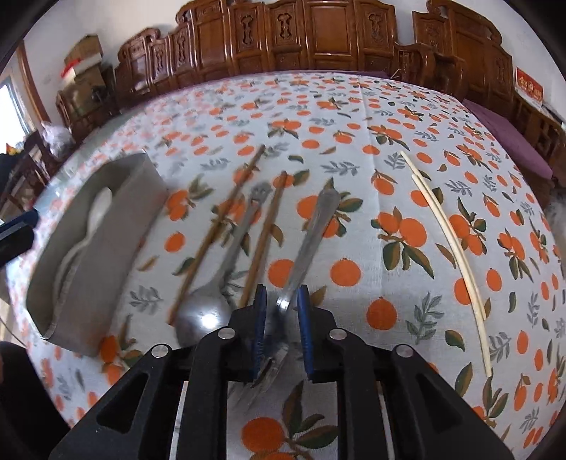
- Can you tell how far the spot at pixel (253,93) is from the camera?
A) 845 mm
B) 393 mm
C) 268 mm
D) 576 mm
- B
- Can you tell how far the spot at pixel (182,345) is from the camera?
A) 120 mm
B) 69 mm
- A
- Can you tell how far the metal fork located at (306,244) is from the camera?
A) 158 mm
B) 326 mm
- A
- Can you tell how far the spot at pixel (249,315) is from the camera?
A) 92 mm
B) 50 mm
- A
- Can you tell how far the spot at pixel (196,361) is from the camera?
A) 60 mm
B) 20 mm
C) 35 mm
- A
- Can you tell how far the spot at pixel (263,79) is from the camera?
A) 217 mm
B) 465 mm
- B
